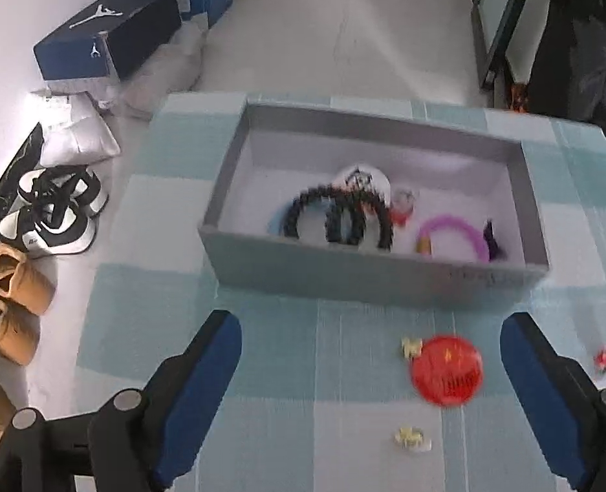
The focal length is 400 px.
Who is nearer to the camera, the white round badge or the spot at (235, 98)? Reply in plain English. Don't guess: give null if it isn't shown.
The nearer one is the white round badge.

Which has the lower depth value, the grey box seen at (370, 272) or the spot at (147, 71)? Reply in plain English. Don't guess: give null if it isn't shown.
The grey box seen at (370, 272), it seems.

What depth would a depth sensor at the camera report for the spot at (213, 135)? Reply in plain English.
Roughly 11.9 in from the viewpoint.

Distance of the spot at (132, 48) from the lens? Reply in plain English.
It's 31.4 in away.

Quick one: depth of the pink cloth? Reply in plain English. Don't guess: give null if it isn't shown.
null

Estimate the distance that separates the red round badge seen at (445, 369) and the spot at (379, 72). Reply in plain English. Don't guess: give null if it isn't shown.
Roughly 40.5 in.

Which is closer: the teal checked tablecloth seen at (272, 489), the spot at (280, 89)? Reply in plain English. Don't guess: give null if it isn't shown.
The teal checked tablecloth seen at (272, 489) is nearer.

